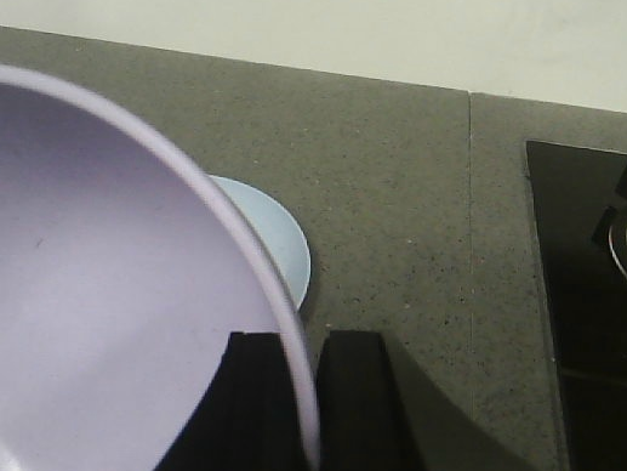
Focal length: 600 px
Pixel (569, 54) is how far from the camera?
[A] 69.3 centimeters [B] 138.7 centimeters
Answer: [A]
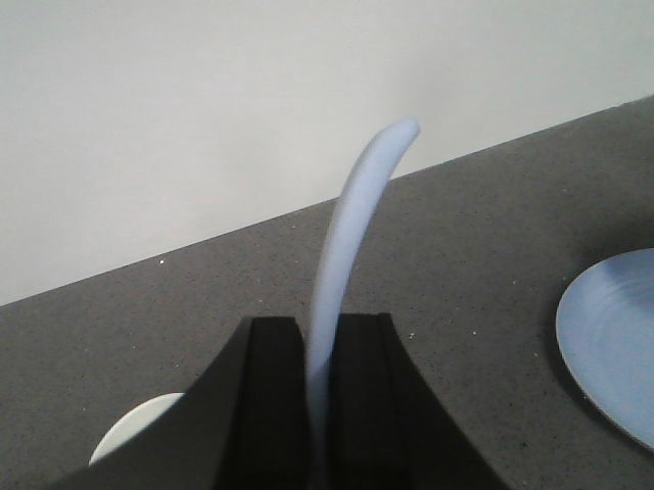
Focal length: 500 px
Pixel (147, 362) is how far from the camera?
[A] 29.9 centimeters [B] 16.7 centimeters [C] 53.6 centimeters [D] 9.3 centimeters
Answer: [C]
